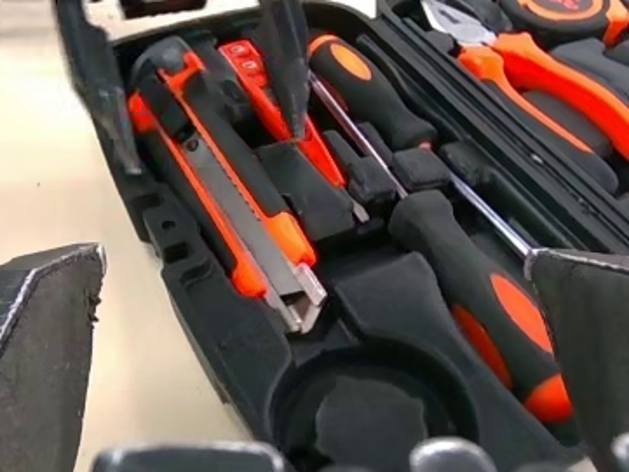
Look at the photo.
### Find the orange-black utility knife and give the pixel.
(243,215)

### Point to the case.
(161,242)

